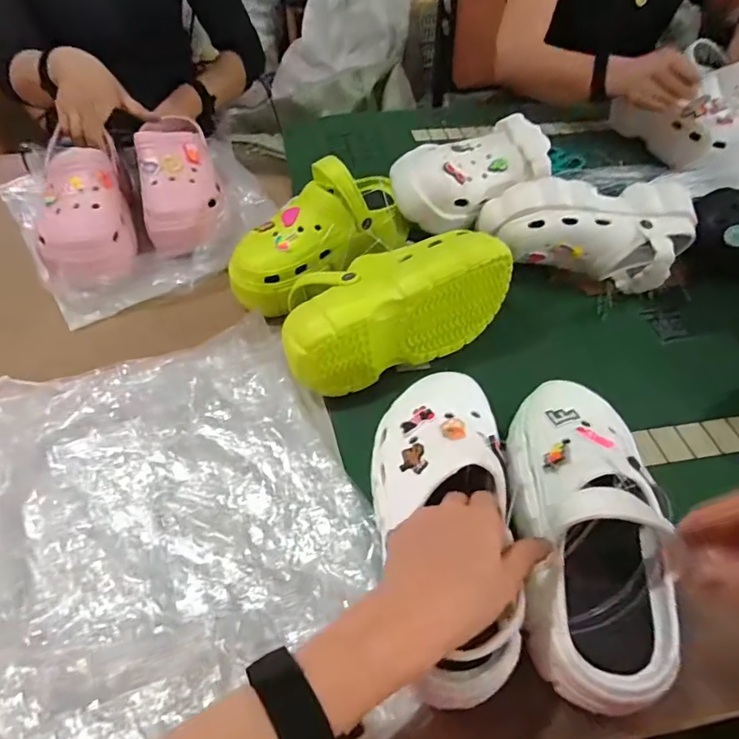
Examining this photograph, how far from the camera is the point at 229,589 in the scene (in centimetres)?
41.1

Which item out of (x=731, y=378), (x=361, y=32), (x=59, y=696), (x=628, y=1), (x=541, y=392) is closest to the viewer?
(x=59, y=696)

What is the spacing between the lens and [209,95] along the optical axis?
37.12 inches

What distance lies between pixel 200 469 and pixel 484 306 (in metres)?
0.34

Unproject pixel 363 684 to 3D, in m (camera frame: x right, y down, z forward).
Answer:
(-0.003, 0.150, 0.240)

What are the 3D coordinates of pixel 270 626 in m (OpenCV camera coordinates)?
(-0.078, 0.203, 0.398)

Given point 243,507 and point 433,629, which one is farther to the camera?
point 243,507

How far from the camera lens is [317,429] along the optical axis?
0.50 m

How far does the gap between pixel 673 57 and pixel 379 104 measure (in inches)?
25.55

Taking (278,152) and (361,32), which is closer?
(278,152)

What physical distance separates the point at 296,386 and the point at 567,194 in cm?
39.6

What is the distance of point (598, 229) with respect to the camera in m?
0.60

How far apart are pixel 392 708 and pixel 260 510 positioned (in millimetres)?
188

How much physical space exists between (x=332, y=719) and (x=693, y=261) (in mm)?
741

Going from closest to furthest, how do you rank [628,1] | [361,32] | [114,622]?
[114,622], [628,1], [361,32]

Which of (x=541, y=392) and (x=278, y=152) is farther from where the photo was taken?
(x=278, y=152)

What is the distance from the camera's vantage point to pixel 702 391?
0.60 meters

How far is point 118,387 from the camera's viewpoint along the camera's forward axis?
0.51m

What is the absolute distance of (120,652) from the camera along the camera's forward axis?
37.4 centimetres

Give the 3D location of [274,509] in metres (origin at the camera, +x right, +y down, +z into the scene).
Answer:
(-0.086, 0.127, 0.455)

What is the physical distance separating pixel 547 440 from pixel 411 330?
17.9 cm

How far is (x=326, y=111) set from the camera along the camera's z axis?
1.26m

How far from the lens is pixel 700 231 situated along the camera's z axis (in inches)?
26.86
